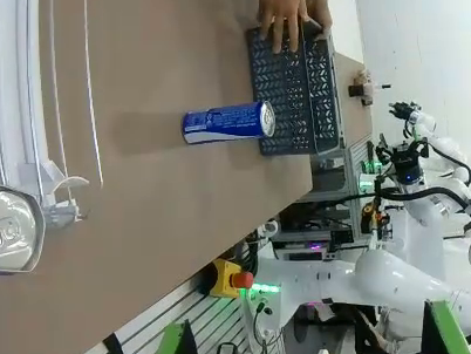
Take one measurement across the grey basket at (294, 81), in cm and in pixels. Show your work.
Physical size ≈ 20.8 cm
Opposite edges: (290, 51), (300, 154)
Apparent size = √((300 - 290)² + (154 - 51)²) = 103 px
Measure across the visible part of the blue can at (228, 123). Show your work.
Physical size ≈ 4.8 cm
Opposite edges: (227, 107), (230, 140)
Apparent size = √((230 - 227)² + (140 - 107)²) = 33 px
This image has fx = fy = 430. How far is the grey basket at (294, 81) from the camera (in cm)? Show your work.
Depth = focal length · physical size / apparent size = 430 · 20.8 / 103 = 86.8 cm
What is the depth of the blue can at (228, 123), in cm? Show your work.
Depth = focal length · physical size / apparent size = 430 · 4.8 / 33 = 62.5 cm
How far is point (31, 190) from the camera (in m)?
0.337
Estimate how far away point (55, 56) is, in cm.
38.9
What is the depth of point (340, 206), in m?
2.867
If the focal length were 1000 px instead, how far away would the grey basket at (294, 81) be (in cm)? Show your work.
Depth = focal length · physical size / apparent size = 1000 · 20.8 / 103 = 201.9 cm
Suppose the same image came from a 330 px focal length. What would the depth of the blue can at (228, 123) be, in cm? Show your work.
Depth = focal length · physical size / apparent size = 330 · 4.8 / 33 = 48.0 cm
